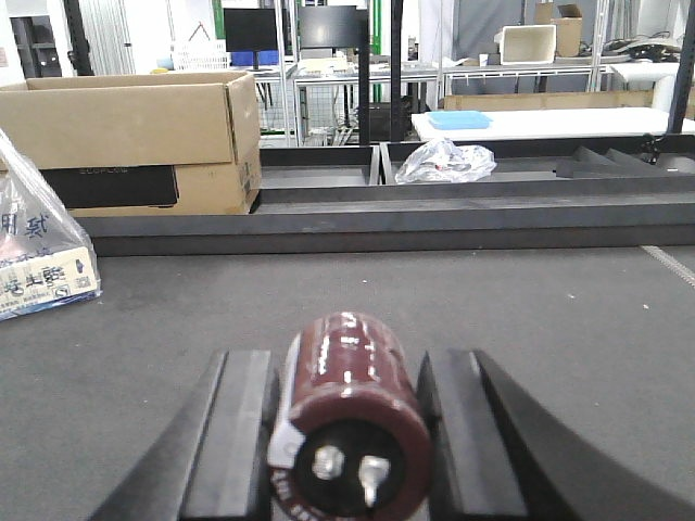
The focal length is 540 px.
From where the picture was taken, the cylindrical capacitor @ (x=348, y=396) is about 0.088 m away.
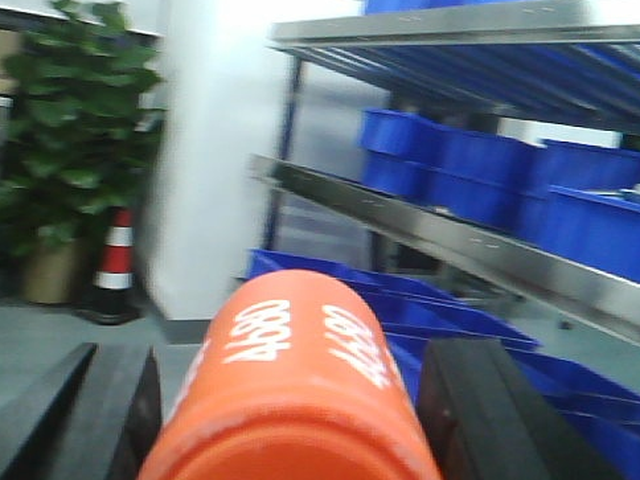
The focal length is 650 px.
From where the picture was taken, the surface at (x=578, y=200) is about 1.303 m away.
